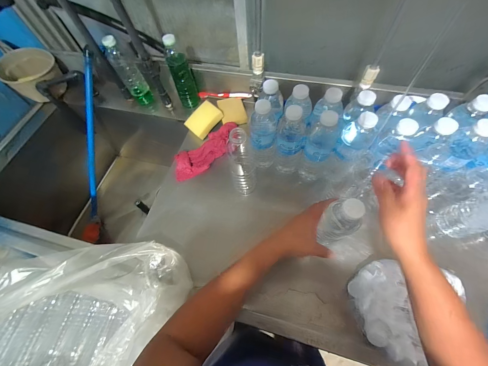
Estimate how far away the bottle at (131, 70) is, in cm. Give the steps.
Opposite edges: (104, 36), (150, 104)
Actual span ≈ 25.6 cm
Span in the image = √((150 − 104)² + (104 − 36)²) = 82 px
Focal length ≈ 220 px
Depth = focal length × actual span ÷ span in the image = 220 × 25.6 ÷ 82 = 68.7 cm
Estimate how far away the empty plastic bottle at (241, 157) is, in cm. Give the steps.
Opposite edges: (236, 127), (247, 195)
Actual span ≈ 15.9 cm
Span in the image = √((247 − 236)² + (195 − 127)²) = 69 px
Depth = focal length × actual span ÷ span in the image = 220 × 15.9 ÷ 69 = 50.7 cm
